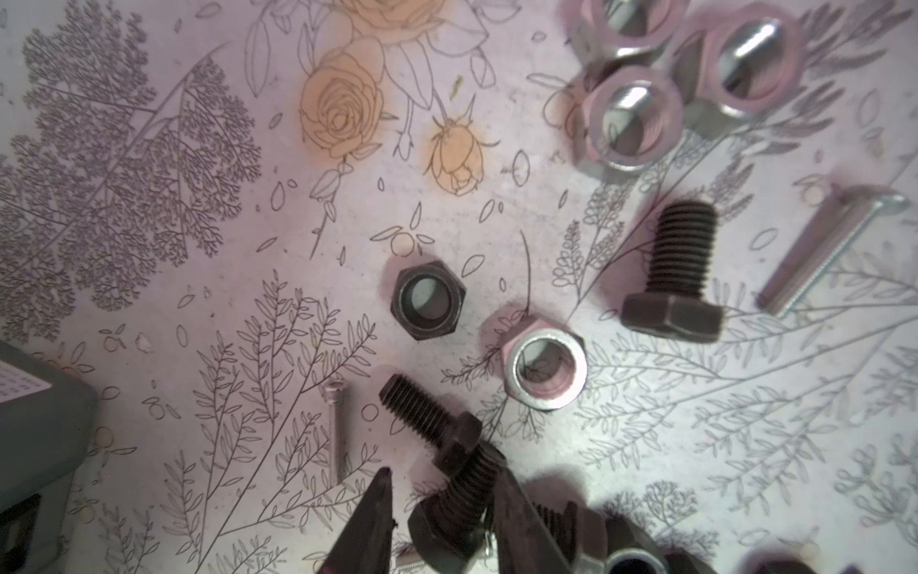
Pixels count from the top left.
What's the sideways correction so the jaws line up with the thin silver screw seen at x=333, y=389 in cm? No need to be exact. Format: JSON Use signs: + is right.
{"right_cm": -4}
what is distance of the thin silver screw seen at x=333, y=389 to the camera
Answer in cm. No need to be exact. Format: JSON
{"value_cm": 10}
